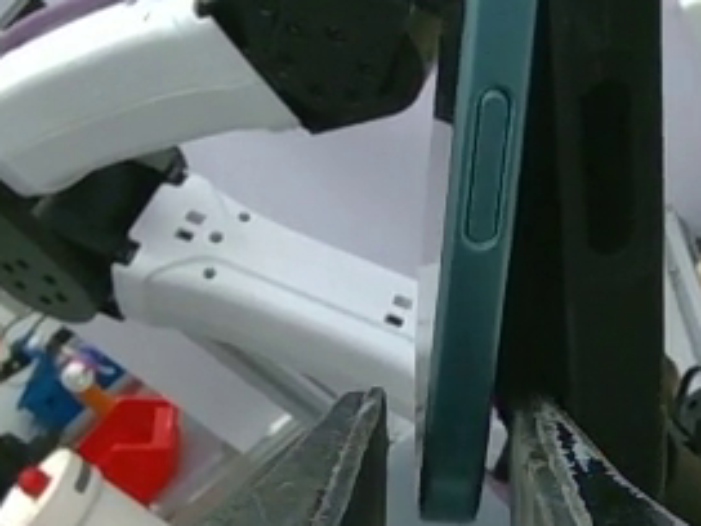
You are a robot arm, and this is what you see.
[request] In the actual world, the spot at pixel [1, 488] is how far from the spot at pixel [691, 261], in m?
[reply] 1.225 m
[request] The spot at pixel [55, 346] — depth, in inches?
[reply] 60.6 in
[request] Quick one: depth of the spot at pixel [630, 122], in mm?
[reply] 116 mm
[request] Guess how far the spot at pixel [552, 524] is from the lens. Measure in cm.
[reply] 9.8 cm
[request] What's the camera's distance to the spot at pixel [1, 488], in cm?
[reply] 166.5 cm
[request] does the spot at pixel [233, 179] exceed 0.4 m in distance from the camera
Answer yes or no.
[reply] yes
